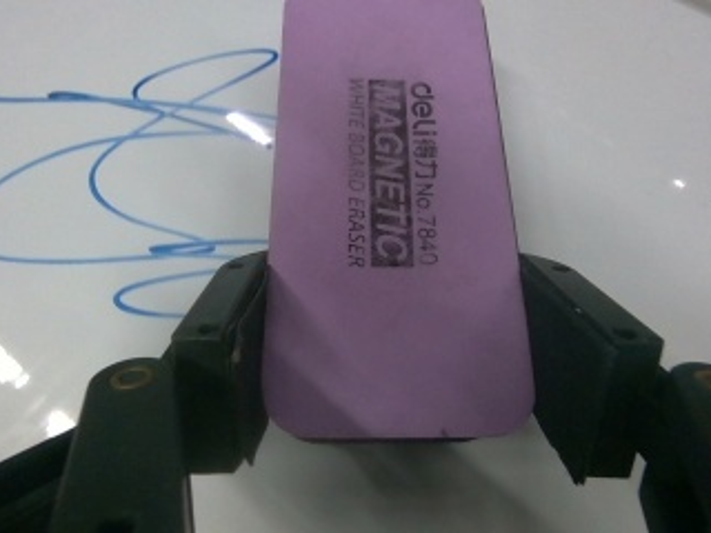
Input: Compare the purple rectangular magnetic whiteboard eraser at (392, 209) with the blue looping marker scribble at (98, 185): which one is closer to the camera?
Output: purple rectangular magnetic whiteboard eraser
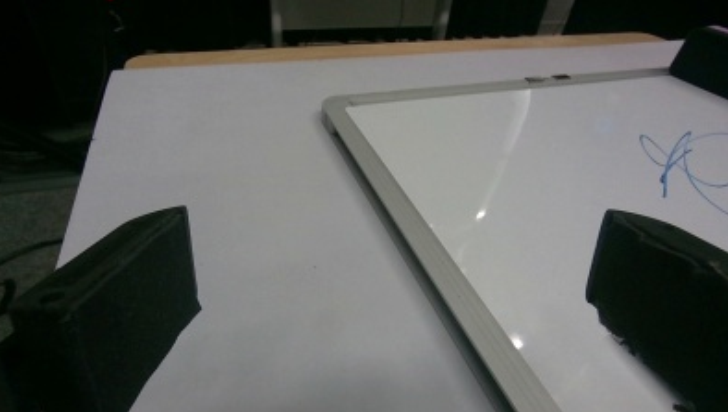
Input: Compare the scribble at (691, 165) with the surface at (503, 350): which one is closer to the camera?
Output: surface at (503, 350)
